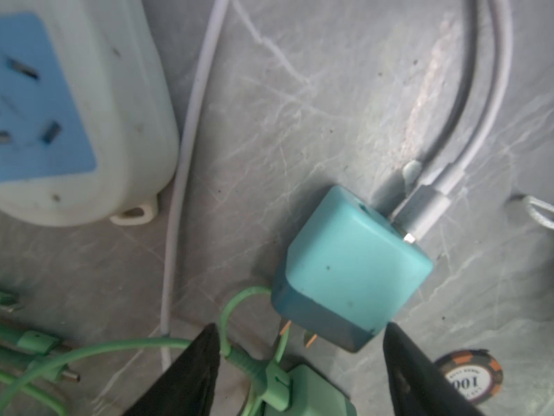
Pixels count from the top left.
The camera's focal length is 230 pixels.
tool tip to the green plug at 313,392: 39 mm.
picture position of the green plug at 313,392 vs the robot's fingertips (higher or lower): Lower.
